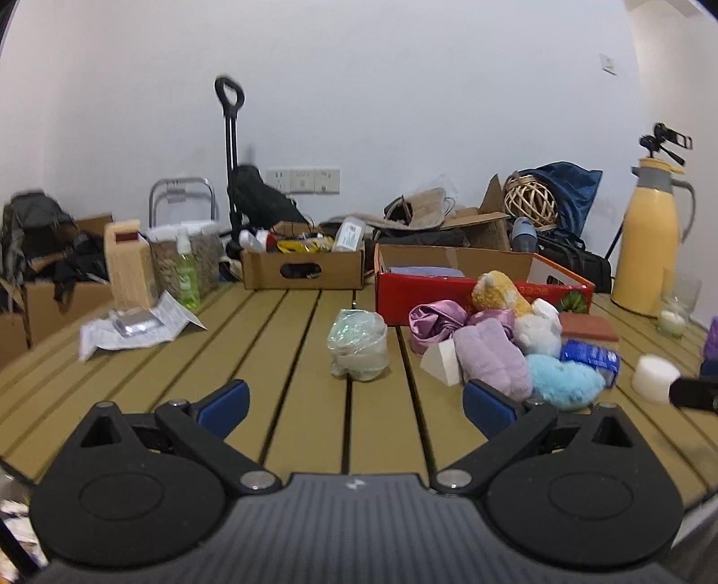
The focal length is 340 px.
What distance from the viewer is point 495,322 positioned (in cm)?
31.6

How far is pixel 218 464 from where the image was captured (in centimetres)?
6.3

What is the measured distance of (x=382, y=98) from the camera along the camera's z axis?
3.292 feet

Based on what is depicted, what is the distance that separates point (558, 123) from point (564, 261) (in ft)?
2.54

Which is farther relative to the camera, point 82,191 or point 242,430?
point 82,191

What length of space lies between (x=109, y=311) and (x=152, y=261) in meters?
0.12

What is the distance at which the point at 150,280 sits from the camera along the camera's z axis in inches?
18.86

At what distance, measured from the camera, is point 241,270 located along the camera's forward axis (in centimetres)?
62.8

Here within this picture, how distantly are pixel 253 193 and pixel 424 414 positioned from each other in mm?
823

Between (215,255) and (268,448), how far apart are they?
445 mm

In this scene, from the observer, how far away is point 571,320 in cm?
37.6

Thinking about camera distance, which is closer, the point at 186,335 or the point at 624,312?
the point at 186,335

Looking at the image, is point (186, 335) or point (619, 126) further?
point (619, 126)

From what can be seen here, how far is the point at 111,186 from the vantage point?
1065 mm

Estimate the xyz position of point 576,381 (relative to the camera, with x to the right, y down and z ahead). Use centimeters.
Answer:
(19.3, 7.2, 24.3)

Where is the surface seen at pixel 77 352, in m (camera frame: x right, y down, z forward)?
(-0.372, 0.070, 0.325)

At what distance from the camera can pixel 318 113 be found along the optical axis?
3.359 ft

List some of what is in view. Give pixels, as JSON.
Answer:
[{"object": "clear crinkly bag", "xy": [358, 344]}]
